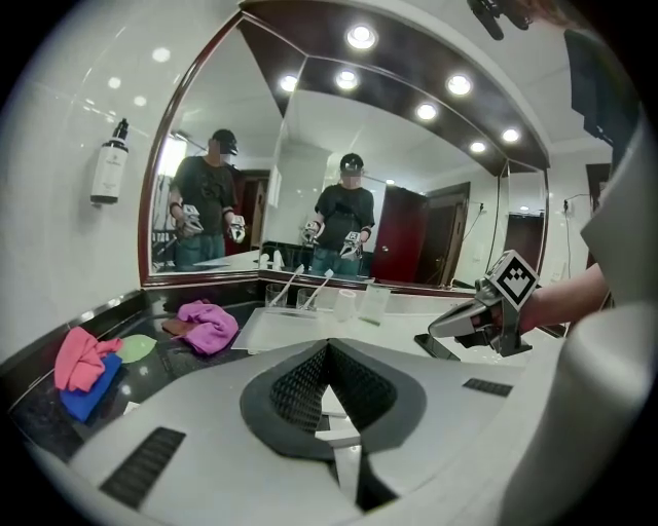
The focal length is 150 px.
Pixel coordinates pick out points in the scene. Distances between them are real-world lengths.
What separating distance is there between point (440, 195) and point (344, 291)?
6.960 ft

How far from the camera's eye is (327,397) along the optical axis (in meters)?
0.239

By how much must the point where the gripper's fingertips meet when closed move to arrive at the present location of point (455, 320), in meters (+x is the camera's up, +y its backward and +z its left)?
(-0.040, -0.080, -0.194)

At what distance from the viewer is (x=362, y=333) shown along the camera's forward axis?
1.602 ft

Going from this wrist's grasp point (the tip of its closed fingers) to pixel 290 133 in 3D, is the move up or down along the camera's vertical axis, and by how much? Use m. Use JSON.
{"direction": "up", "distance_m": 1.486}

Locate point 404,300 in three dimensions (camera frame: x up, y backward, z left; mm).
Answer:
(-185, -646, -358)

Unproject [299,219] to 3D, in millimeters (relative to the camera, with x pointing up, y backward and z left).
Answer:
(505, -1884, 321)

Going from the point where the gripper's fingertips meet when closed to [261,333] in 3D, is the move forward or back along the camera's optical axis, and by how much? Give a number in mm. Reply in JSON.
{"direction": "forward", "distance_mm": 235}

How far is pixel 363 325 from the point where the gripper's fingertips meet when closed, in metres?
0.490

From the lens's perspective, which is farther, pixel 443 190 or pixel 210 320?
pixel 443 190

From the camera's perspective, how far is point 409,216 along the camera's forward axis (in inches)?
78.71

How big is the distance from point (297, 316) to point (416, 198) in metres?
2.324

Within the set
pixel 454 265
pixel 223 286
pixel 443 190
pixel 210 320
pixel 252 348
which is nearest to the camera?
pixel 252 348

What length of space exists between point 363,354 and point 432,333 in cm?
22.1

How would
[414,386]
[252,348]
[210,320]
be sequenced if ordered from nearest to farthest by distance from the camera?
[414,386] < [252,348] < [210,320]

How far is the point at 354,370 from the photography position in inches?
2.98

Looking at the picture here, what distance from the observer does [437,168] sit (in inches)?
57.31

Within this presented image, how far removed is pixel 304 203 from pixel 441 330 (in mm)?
1890

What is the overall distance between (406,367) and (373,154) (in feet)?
6.771

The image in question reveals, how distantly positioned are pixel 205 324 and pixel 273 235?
165.5 cm

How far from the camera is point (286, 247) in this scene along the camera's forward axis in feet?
6.532

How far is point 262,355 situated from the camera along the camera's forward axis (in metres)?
0.079

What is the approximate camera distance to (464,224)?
131.6 cm

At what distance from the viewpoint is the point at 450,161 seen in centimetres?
124.9

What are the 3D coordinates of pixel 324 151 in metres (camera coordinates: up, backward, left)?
(1.383, -1.742, 0.014)

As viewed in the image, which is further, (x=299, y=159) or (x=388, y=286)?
(x=299, y=159)

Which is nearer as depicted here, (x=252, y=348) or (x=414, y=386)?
(x=414, y=386)
